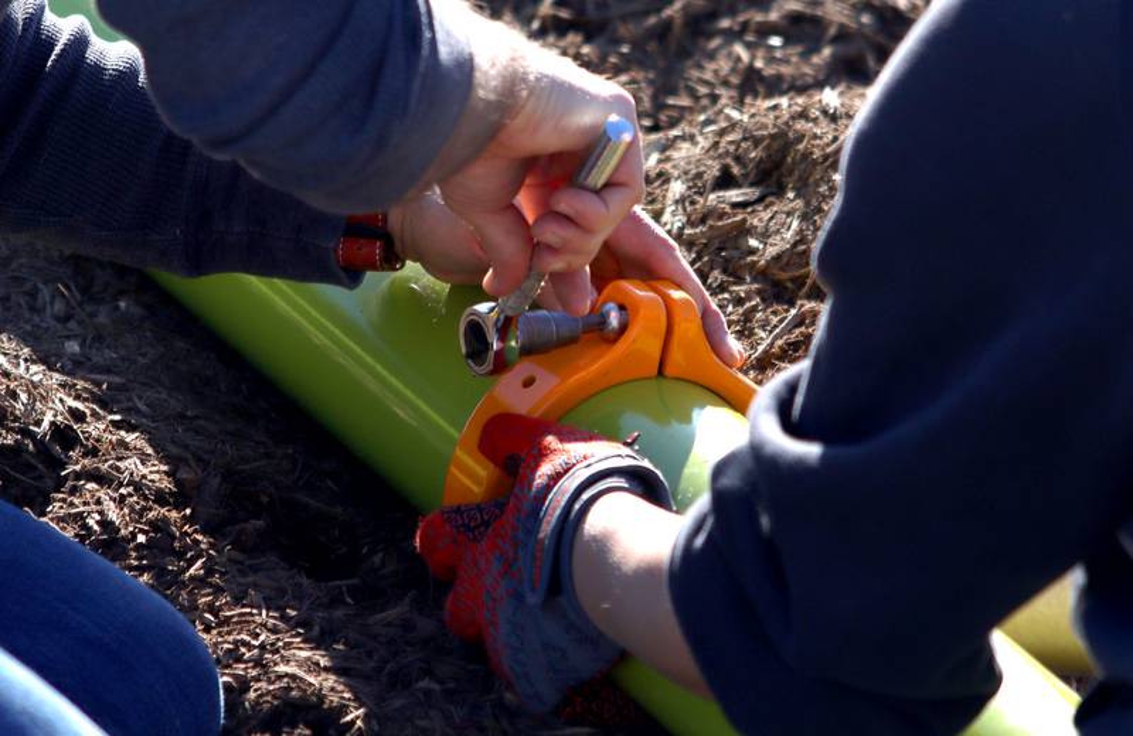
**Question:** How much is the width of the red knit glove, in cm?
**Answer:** 12.5 centimetres.

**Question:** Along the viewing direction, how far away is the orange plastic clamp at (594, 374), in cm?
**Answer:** 120.9 centimetres.

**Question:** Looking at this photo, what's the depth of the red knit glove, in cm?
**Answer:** 109.7 centimetres.

